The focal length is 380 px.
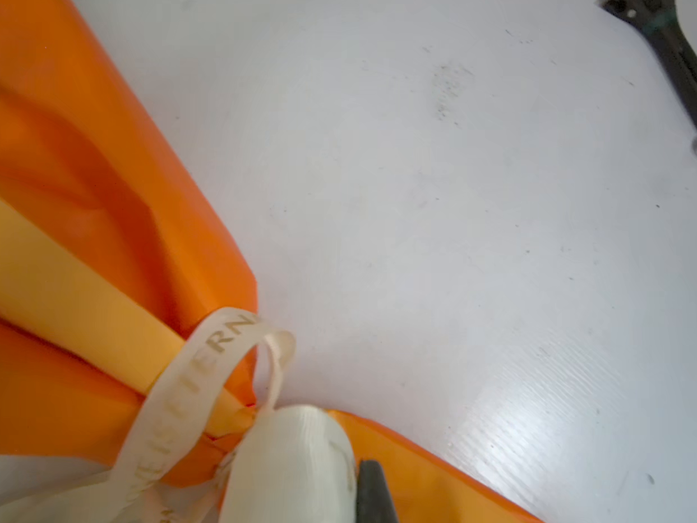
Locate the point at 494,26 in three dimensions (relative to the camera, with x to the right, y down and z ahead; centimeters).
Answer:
(12.5, -18.8, 32.2)

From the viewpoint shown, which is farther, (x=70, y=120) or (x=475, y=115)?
(x=475, y=115)

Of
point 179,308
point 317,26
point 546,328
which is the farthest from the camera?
point 317,26

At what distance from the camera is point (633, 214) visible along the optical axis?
0.897 feet

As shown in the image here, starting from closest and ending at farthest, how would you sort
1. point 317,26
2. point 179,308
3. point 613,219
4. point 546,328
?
1. point 179,308
2. point 546,328
3. point 613,219
4. point 317,26

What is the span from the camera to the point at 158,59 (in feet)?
0.91

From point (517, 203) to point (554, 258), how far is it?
0.04 meters

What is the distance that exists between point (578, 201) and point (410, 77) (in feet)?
0.50

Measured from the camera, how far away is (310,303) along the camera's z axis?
0.23 metres

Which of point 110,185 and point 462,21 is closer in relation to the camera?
point 110,185

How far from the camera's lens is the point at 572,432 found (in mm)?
218

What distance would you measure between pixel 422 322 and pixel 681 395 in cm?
17.2

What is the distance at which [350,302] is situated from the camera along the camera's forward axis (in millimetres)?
231

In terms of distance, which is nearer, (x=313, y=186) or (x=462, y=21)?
(x=313, y=186)

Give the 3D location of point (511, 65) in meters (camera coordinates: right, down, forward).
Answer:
(0.134, -0.150, 0.308)

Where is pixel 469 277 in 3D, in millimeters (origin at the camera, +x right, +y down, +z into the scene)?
(80, 10, 244)

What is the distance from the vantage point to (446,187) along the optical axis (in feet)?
0.87

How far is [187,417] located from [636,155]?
1.150 feet

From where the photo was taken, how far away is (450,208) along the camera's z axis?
0.26m

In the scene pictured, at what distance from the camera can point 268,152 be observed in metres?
0.26

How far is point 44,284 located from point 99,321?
0.070ft

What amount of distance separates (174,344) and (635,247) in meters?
0.30

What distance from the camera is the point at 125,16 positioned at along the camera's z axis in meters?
0.29
